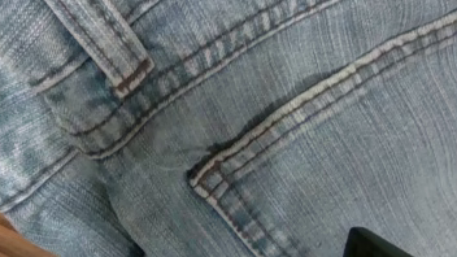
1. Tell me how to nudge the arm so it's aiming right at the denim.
3.1 centimetres to the right, 2.6 centimetres up
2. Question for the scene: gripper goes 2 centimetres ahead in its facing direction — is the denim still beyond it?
yes
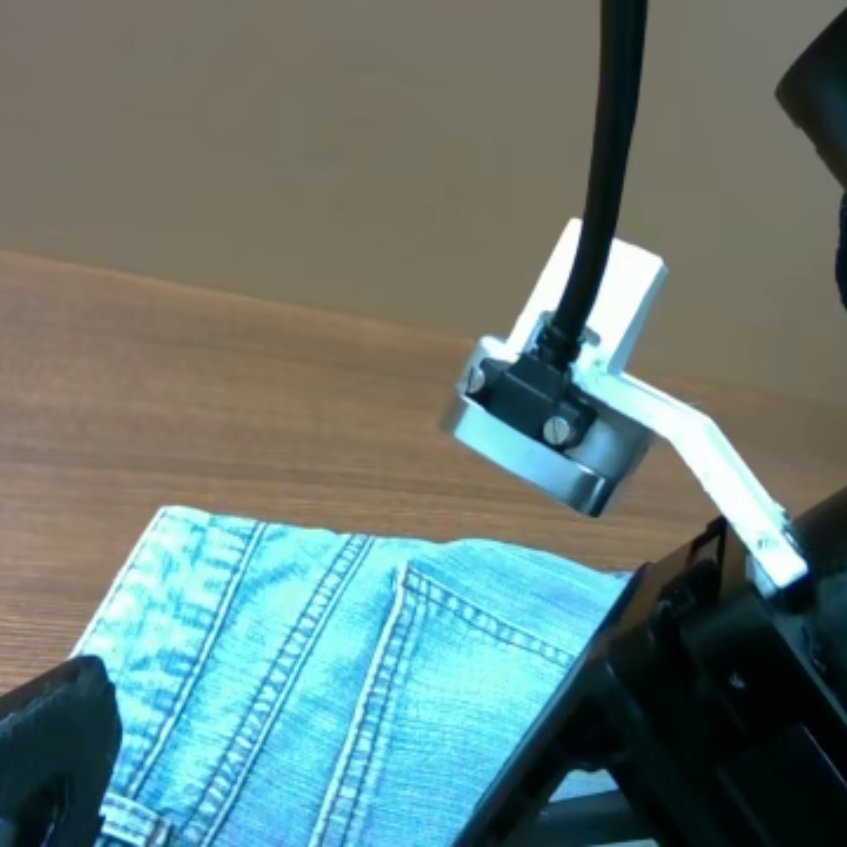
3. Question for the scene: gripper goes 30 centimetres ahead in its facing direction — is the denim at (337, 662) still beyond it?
no
